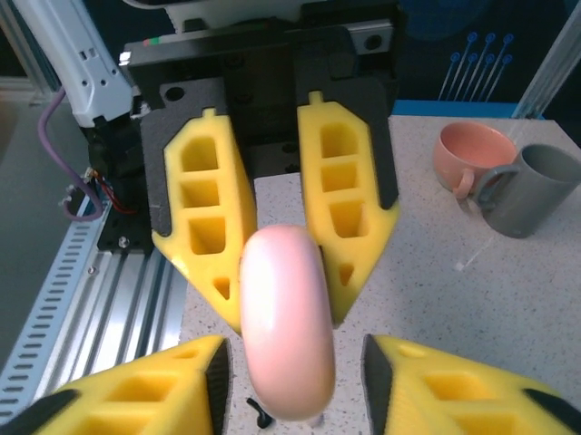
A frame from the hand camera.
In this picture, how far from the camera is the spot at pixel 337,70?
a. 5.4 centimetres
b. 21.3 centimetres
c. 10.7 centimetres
c

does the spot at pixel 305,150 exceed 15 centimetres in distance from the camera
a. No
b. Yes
a

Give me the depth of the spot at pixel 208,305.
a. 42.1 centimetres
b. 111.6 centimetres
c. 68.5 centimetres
a

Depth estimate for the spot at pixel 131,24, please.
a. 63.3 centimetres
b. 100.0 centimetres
a

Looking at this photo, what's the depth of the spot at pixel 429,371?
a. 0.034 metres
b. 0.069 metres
b

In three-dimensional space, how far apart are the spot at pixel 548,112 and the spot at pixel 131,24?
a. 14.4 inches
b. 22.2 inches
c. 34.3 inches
c

